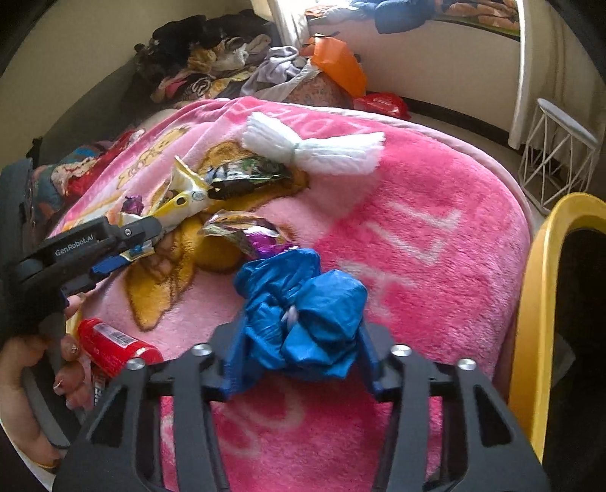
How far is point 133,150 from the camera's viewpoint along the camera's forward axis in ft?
1.683

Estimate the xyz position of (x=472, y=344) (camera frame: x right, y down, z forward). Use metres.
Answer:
(0.089, 0.050, 0.089)

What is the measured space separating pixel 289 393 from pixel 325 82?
4.530ft

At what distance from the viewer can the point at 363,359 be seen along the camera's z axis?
81mm

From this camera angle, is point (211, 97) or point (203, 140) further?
point (211, 97)

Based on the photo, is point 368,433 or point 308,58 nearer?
point 368,433

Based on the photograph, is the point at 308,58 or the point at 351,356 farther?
the point at 308,58

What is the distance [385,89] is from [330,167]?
4.831 ft

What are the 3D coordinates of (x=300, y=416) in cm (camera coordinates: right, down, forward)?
(0.0, 7.7, 8.6)

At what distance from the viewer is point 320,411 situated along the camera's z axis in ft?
0.283

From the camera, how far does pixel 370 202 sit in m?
0.155

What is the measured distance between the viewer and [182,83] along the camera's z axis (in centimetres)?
109.9

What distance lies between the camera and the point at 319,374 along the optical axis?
0.085 m

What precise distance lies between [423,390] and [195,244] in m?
0.171

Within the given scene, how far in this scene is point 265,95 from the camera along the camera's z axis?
108.8 centimetres

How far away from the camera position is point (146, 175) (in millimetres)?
261

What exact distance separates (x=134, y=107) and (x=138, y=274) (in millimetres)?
2026
